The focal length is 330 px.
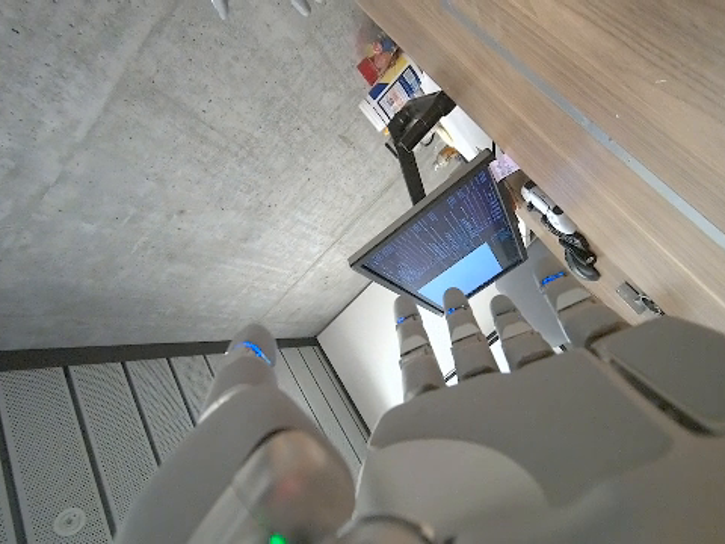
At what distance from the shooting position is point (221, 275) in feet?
5.369

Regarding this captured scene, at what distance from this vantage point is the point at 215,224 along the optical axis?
140.1 cm

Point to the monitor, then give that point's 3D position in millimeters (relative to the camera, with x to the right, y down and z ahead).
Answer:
[447,248], at (229, -56, 874)

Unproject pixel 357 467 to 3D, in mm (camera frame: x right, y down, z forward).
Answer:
(-28, 1181, 2149)

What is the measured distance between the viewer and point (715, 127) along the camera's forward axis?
20.5 centimetres

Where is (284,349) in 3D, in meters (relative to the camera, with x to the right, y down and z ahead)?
(-0.540, 0.512, 2.410)

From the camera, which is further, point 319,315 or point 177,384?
point 319,315

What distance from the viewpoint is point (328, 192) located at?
5.356ft

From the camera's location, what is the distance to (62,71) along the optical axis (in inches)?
33.10

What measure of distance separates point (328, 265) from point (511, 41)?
5.914ft

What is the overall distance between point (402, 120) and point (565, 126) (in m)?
0.667

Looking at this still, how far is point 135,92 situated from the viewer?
37.17 inches

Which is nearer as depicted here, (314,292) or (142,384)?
(142,384)

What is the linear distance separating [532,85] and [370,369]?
2.374m

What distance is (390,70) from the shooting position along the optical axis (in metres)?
1.102

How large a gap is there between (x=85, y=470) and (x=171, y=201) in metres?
0.888

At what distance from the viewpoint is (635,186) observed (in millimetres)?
326

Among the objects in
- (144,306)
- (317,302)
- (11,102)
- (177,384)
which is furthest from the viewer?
(317,302)
